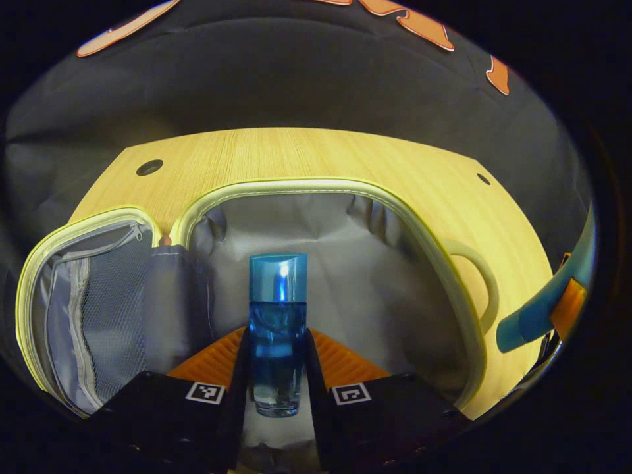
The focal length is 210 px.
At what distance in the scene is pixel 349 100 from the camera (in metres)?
0.346

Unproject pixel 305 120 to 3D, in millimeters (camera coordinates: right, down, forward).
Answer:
(-10, -284, 386)

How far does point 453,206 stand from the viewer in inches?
13.09

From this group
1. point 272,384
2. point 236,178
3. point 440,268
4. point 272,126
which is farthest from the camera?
point 272,126

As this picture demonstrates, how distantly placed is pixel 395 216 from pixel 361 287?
8.5 cm

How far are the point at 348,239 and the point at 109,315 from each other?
0.846ft

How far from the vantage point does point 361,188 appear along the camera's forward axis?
0.200m

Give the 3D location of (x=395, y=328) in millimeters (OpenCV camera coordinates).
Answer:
(79, 97, 172)

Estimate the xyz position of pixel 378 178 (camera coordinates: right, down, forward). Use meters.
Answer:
(0.109, -0.111, 0.333)

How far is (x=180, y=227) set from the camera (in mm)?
135

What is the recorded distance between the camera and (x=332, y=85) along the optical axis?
306 millimetres

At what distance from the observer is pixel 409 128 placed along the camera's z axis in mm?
437

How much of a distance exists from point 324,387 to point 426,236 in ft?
0.521

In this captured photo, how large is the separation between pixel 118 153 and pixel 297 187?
1.604 feet

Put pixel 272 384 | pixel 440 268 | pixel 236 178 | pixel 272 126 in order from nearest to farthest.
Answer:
1. pixel 272 384
2. pixel 440 268
3. pixel 236 178
4. pixel 272 126

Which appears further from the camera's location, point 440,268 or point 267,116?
point 267,116

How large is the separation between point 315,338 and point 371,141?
46.6 centimetres

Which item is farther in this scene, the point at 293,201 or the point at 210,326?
the point at 293,201

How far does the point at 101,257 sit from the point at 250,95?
0.386m

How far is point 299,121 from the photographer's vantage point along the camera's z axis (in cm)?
38.6

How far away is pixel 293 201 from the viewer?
0.636ft

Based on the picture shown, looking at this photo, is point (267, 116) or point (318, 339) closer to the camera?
point (318, 339)

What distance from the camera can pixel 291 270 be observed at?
0.130m
